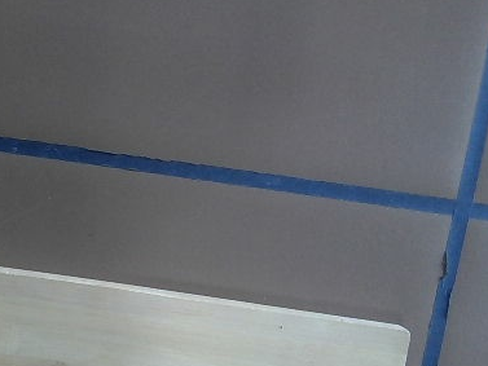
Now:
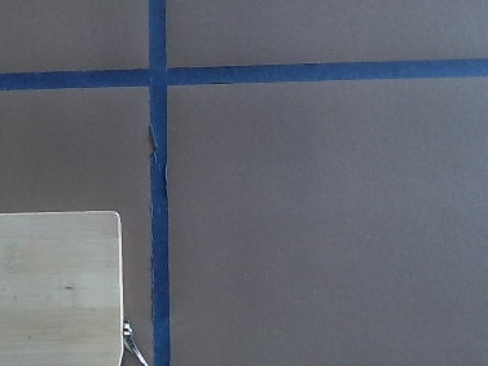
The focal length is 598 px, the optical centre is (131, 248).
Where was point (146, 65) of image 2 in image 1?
[455, 196]
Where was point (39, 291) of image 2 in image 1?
out of view
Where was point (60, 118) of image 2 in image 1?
[364, 231]
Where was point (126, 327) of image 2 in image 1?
out of view
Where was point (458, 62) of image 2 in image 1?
out of view
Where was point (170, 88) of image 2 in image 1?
[471, 221]
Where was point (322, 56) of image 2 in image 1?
out of view
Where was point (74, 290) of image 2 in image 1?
out of view
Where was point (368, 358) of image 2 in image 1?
out of view
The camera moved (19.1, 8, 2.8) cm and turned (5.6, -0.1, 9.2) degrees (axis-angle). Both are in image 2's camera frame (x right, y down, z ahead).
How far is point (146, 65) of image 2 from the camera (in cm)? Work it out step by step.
Same point in image 1: (455, 196)
Lens distortion: small
Without the rotation = (455, 196) rotated by (-5.6, 0.1, -9.2) degrees = (446, 204)
Shift in x = 446 - 146 = 300 px
Pixels from centre = 446 - 131 = 315 px
Depth = (focal length * move right - pixels from centre * move ahead) / shift = (598 * 19.1 - 315 * 2.8) / 300 = (11421.8 - 882) / 300 = 10539.8 / 300 = 35.1 cm
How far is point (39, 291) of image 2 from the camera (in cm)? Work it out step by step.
Same point in image 1: out of view, so can't triangulate
Estimated depth ~ 34.1 cm
